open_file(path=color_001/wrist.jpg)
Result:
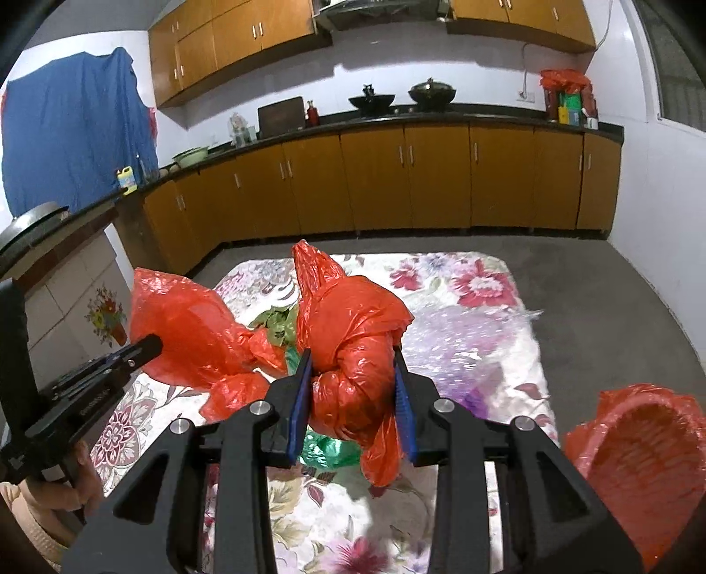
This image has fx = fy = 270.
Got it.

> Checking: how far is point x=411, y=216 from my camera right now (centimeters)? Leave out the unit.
162
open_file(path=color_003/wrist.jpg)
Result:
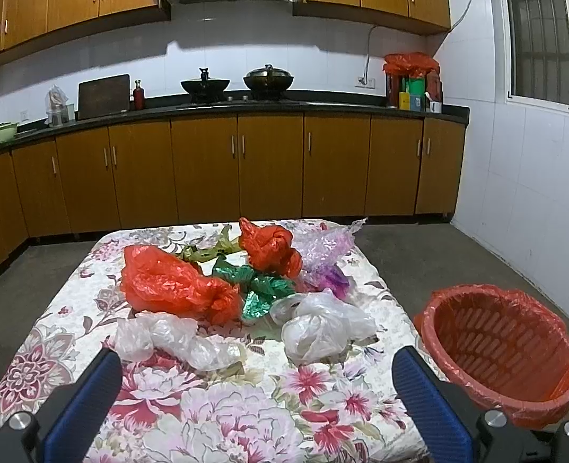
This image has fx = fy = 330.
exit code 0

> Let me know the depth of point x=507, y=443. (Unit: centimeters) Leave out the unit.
5
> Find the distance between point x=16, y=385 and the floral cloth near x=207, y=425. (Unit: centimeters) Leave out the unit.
25
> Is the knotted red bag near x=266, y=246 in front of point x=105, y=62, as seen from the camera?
Yes.
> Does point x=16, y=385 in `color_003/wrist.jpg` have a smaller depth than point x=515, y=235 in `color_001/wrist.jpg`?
Yes.
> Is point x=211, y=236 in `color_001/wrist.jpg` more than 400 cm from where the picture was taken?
No.
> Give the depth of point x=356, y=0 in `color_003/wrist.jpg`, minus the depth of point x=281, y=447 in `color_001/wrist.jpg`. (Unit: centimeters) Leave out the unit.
165
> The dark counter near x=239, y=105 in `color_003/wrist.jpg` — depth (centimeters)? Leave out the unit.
170
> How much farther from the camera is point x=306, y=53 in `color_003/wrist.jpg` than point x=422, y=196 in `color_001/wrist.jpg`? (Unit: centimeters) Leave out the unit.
62
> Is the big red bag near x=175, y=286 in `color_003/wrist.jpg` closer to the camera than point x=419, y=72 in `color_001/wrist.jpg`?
Yes.
